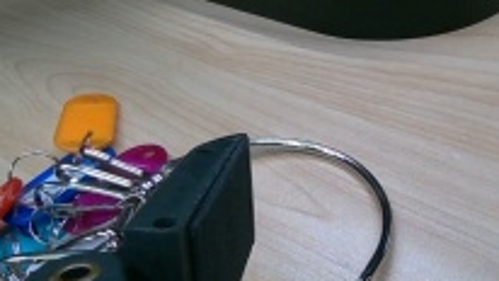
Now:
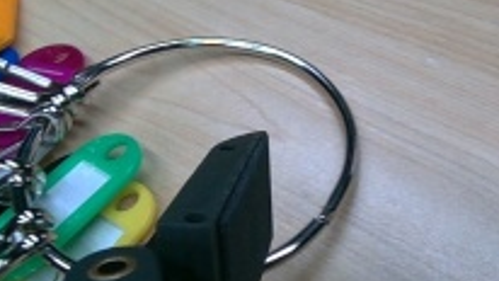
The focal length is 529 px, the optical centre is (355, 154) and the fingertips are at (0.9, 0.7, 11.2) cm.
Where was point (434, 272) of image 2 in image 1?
out of view
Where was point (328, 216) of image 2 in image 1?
[365, 280]
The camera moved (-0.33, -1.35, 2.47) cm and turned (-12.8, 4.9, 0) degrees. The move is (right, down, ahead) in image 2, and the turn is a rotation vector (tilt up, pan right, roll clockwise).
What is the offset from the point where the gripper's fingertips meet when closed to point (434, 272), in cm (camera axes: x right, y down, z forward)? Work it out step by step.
Same point in image 1: out of view, so can't triangulate
Depth by eye ~ 12.7 cm
Right of the camera = (x - centre x) * depth / focal length = (434 - 355) * 12.7 / 529 = 1.9 cm
Down from the camera = (y - centre y) * depth / focal length = (272 - 154) * 12.7 / 529 = 2.8 cm
Offset = (right, down, depth) - fingertips = (1.9, 2.8, 12.7) - (0.9, 0.7, 11.2) = (1.0, 2.1, 1.5) cm
Between the fingers? no
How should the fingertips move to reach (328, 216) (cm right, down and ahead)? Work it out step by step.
Same point in image 1: (365, 280)
Lens distortion: small
With the camera's turn undone = (365, 280) rotated by (12.8, -4.9, 0) degrees = (320, 160)
Parallax in y = 160 - 216 = -56 px
Pixels from centre = 160 - 154 = 6 px
Depth = (focal length * move down - pixels from centre * move ahead) / parallax = (529 * (-1.35) - 6 * 2.47) / (-56) = (-714.15 - 14.82) / (-56) = -728.97 / (-56) = 13.0 cm
Right of the camera = (x - centre x) * depth / focal length = (328 - 355) * 13.0 / 529 = -0.7 cm
Down from the camera = (y - centre y) * depth / focal length = (216 - 154) * 13.0 / 529 = 1.5 cm
Offset = (right, down, depth) - fingertips = (-0.7, 1.5, 13.0) - (0.9, 0.7, 11.2) = (-1.6, 0.8, 1.8) cm
Between the fingers? maybe
